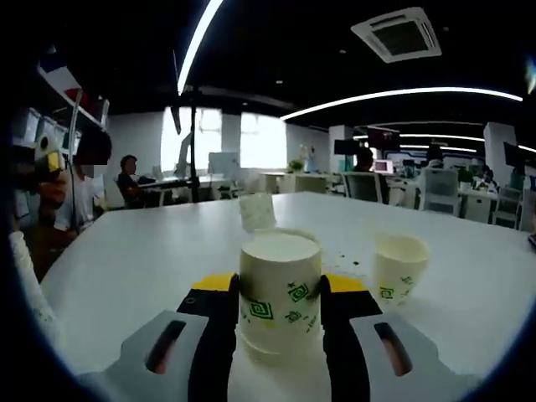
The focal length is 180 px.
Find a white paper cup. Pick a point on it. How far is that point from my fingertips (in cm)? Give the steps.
Where the fingertips would meet: at (290, 268), depth ≈ 12.8 cm
White paper cup: at (257, 215), depth ≈ 44.7 cm
Forward = object depth − fingertip depth = 44.7 − 12.8 = 31.9 cm
Right of the fingertips ≈ -5.8 cm
Down from the fingertips ≈ -0.6 cm
Total distance = √(forward² + right² + down²) = √(31.9² + (-5.8)² + (-0.6)²) = 32.4 cm
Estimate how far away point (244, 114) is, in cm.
490.1
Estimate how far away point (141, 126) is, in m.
3.38
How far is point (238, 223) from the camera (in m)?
0.51
